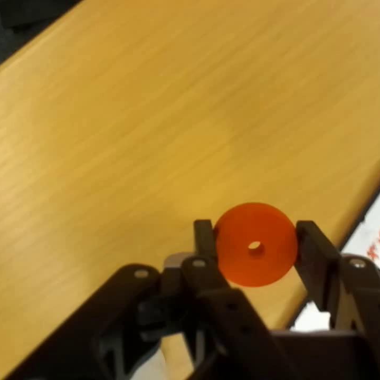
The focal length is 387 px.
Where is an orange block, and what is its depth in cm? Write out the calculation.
Position in the image: (255, 224)
Endpoints: (251, 202), (261, 286)
Size in the image = √((261 - 251)² + (286 - 202)²) = 85 px
Physical size ≈ 3.6 cm
Distance from the camera = focal length · physical size / size in the image = 387 · 3.6 / 85 = 16.4 cm
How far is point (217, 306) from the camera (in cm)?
9.6
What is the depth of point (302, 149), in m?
0.226
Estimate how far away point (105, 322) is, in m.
0.097
